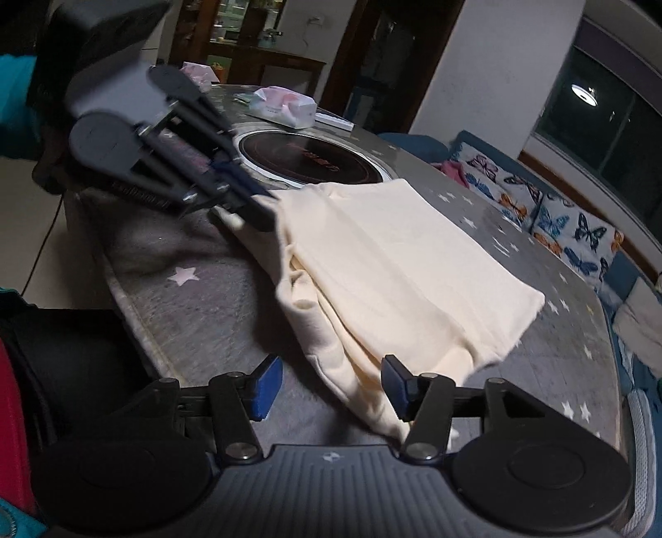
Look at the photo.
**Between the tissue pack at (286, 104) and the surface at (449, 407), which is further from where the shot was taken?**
the tissue pack at (286, 104)

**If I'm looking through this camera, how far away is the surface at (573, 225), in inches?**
53.9 inches

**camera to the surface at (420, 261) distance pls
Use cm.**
30.9 centimeters

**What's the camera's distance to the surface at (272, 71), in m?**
2.243 meters

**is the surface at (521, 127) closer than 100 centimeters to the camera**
no

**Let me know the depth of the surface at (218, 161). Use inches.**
7.2 inches

